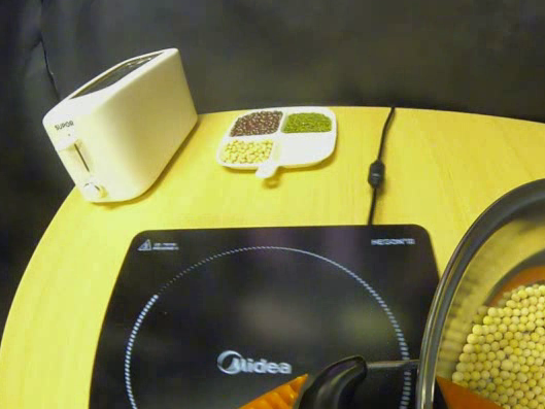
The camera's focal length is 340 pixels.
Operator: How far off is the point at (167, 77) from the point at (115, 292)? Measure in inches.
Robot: 12.5 inches
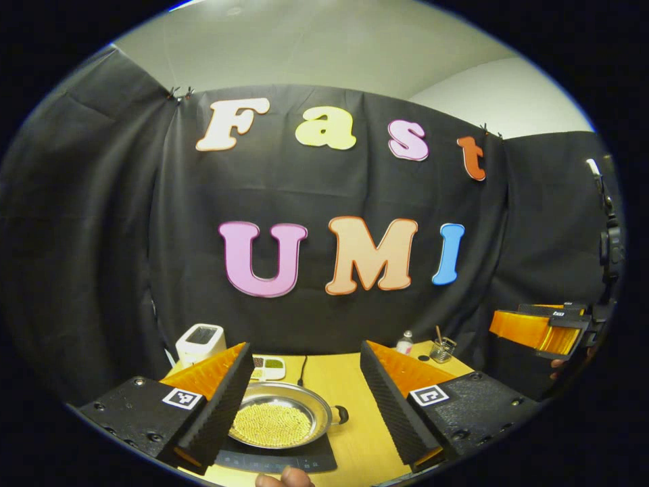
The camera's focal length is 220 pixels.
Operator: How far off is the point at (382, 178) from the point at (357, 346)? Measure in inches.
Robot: 29.4 inches
